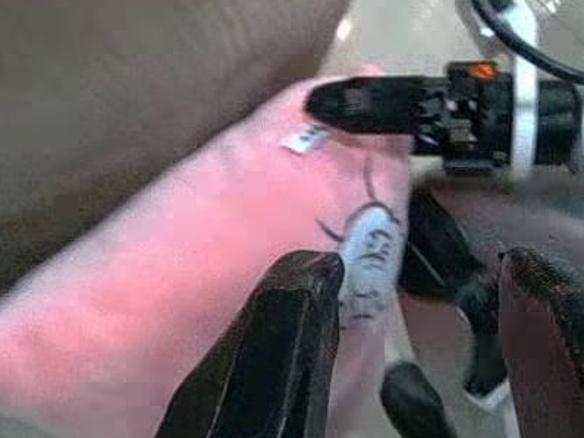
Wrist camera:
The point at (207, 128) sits 33 cm from the camera.
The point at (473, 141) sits 30 cm from the camera.
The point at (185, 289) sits 28 cm from the camera.
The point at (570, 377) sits 7 cm from the camera.
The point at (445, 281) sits 39 cm from the camera.
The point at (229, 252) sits 29 cm from the camera.
